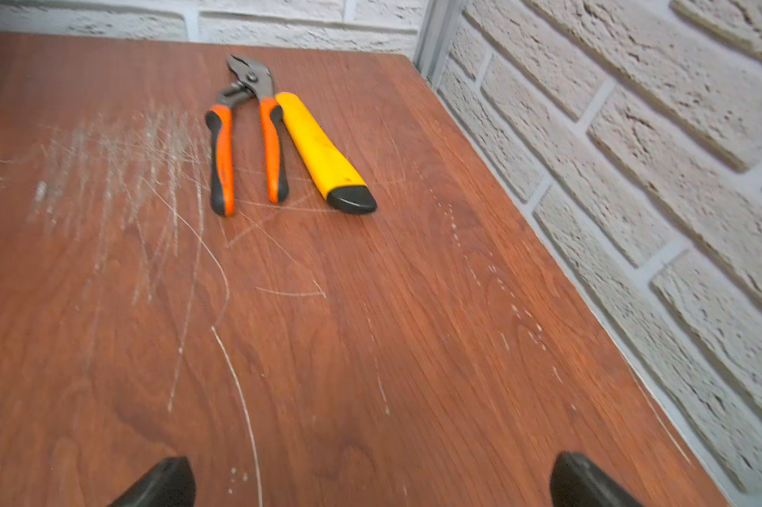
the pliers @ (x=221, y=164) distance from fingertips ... 229 mm
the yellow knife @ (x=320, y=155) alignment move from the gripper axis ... left: 49 mm; up: 26 mm
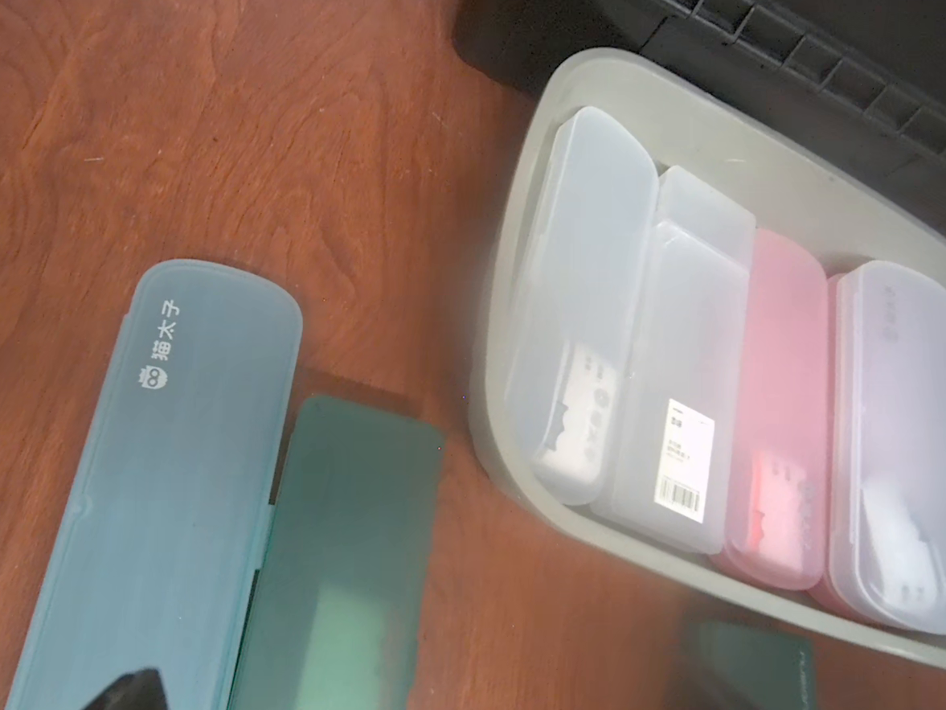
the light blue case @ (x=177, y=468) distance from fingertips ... 166 mm
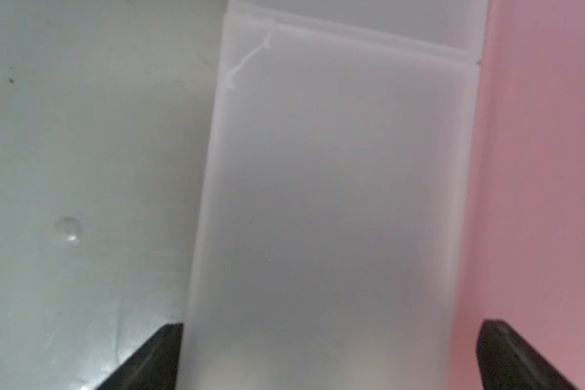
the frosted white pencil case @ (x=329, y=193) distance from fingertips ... 42 mm
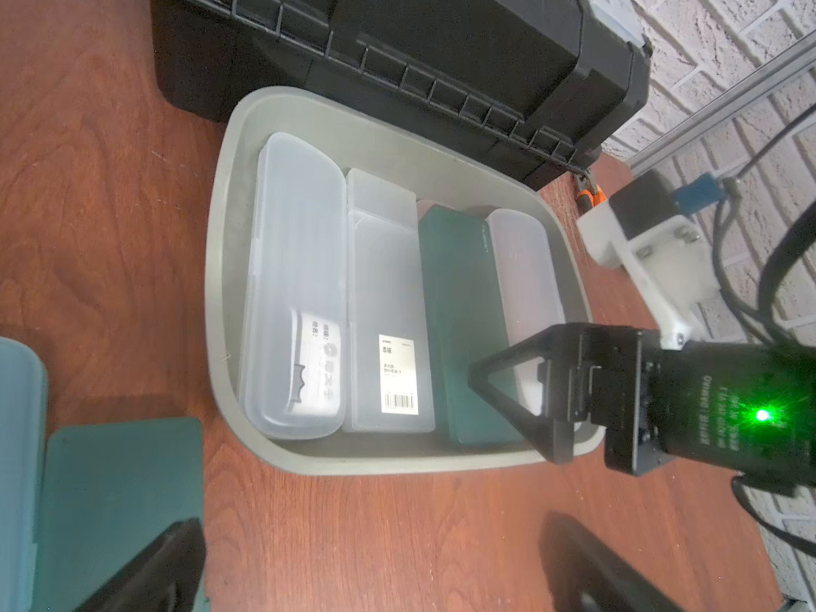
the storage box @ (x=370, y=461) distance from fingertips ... 116 mm
